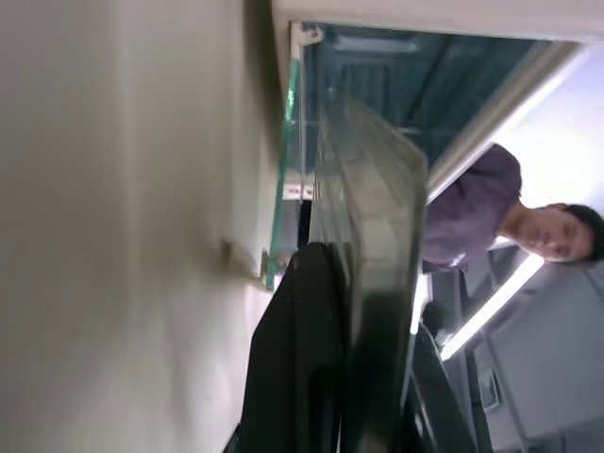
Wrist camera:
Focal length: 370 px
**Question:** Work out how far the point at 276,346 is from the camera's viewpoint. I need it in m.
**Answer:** About 0.063 meters.

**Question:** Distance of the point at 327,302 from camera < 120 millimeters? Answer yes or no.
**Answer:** yes

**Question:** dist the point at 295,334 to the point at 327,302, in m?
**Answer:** My estimate is 0.009 meters.

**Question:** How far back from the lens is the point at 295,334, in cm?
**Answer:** 6.3 centimeters from the camera.

